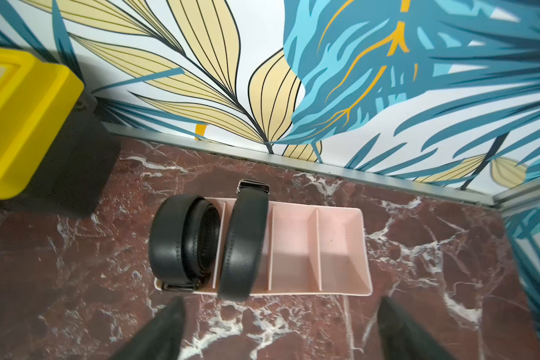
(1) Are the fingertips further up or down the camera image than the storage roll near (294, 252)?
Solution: In the camera image, the fingertips appear further down.
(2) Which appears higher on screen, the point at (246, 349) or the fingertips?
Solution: In the photo, the fingertips appear higher than the point at (246, 349).
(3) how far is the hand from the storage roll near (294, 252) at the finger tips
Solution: The fingertips are 278 millimetres from the storage roll near (294, 252).
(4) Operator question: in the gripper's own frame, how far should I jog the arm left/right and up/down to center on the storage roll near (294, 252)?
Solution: Aligning the claw with the storage roll near (294, 252) in the gripper's frame takes 22 millimetres right and 172 millimetres down.
